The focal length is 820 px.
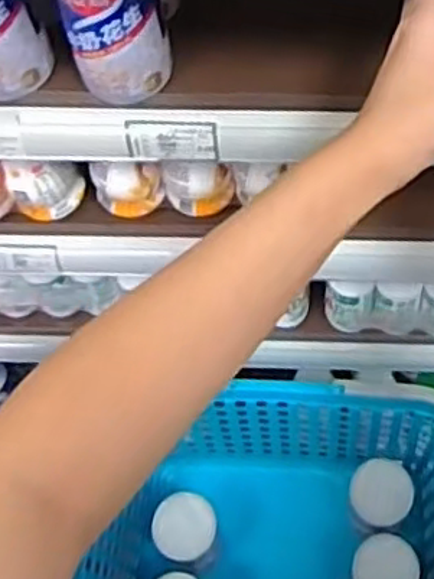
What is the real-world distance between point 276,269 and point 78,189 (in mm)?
351

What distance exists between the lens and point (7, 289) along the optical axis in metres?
0.890

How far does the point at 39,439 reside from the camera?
14.40 inches

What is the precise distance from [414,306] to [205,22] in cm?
37.3

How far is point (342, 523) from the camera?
99.4 cm

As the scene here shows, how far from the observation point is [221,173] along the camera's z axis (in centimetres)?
66.8

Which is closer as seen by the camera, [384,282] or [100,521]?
[100,521]

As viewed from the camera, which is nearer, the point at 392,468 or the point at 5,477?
the point at 5,477

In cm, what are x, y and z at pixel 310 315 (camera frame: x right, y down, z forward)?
(10.1, 2.7, 89.3)

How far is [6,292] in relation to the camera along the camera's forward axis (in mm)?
891

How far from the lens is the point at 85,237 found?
2.428ft

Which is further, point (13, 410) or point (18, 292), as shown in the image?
point (18, 292)

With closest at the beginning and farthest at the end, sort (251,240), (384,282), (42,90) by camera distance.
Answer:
1. (251,240)
2. (42,90)
3. (384,282)

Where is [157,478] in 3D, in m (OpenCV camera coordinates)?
(-0.068, 0.219, 1.020)

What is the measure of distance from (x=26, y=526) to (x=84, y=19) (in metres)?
0.300

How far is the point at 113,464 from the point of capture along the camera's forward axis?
37.7 centimetres

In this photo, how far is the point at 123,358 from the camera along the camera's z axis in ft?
1.247

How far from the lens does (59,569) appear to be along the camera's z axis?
360 millimetres

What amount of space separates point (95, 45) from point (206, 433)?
56.9cm

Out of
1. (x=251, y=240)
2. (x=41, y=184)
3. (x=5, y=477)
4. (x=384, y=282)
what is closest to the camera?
(x=5, y=477)

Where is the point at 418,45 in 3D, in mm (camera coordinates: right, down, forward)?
(106, -127, 415)

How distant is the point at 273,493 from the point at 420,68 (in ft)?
2.267

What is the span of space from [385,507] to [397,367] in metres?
0.154
